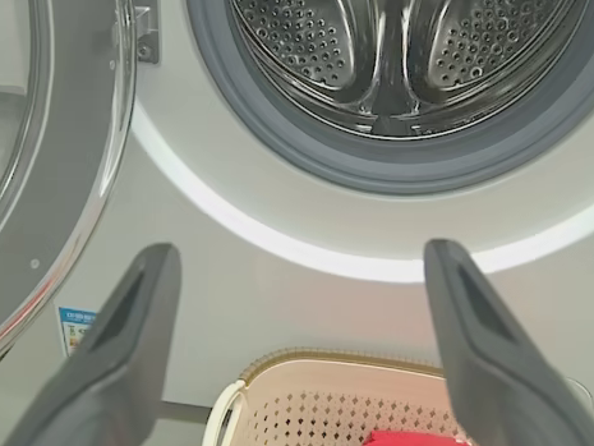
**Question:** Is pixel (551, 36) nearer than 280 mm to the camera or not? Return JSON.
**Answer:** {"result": false}

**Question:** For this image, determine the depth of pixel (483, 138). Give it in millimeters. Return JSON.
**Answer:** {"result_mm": 471}

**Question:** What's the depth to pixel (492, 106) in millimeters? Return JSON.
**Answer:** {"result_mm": 467}

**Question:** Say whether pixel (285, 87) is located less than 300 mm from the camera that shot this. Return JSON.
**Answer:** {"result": false}

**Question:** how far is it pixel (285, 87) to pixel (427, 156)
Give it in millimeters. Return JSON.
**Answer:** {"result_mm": 123}

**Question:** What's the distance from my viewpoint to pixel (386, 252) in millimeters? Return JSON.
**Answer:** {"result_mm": 513}

